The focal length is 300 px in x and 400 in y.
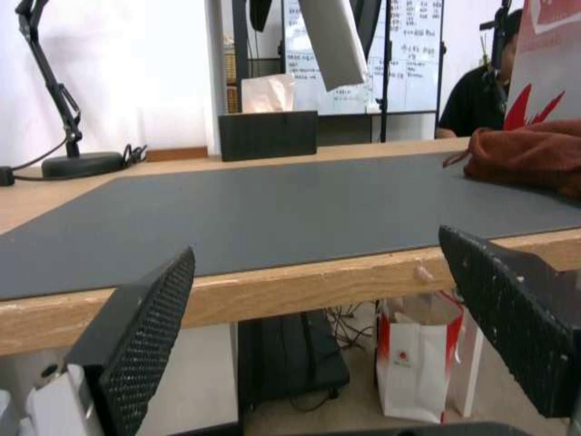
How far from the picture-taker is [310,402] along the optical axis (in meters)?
1.049

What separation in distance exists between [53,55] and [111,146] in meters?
0.207

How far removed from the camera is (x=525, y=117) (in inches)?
22.08

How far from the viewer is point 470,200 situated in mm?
364

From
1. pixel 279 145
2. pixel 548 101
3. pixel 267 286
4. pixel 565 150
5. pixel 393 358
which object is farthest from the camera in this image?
pixel 393 358

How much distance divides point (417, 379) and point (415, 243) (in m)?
0.914

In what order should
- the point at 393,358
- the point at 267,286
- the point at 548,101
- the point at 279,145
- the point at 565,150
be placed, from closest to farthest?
the point at 267,286 → the point at 565,150 → the point at 548,101 → the point at 279,145 → the point at 393,358

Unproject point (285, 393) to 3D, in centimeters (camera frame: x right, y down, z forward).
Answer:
(-1.5, 45.7, 102.6)

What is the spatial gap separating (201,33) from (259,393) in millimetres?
879

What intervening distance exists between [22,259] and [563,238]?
50.7 cm

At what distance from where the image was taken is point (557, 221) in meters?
0.298

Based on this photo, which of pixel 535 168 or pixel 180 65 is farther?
pixel 180 65

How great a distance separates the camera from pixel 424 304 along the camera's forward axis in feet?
3.569

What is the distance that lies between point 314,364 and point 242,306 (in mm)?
941

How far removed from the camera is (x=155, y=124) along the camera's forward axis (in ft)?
2.736

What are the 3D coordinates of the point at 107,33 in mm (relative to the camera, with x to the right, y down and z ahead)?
(-475, -359, 766)

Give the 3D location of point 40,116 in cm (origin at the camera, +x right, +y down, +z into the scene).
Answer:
(-65.3, -19.9, 77.1)

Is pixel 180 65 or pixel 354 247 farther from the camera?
pixel 180 65

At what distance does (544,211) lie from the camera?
0.321m

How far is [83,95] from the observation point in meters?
0.793

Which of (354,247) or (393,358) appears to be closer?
(354,247)

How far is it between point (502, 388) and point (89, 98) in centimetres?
158.5

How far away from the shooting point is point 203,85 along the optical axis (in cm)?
83.8
